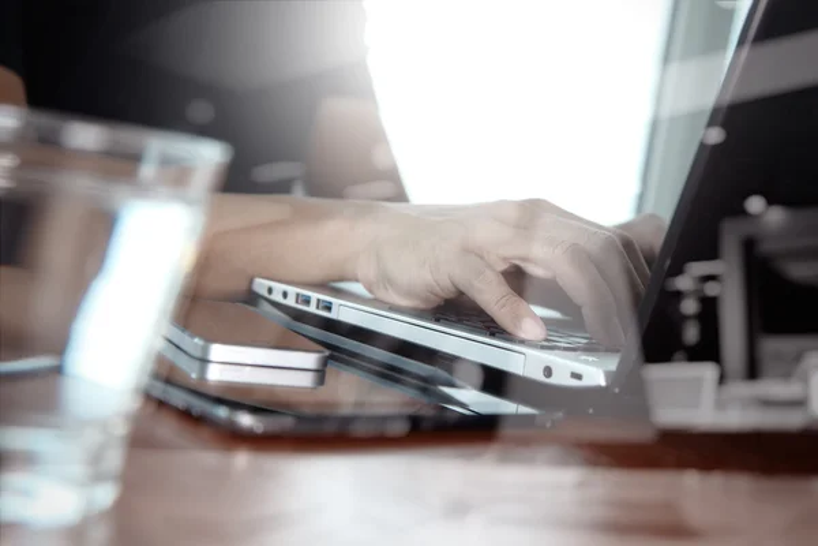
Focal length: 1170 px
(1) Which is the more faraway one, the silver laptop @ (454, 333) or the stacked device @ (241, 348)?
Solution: The silver laptop.
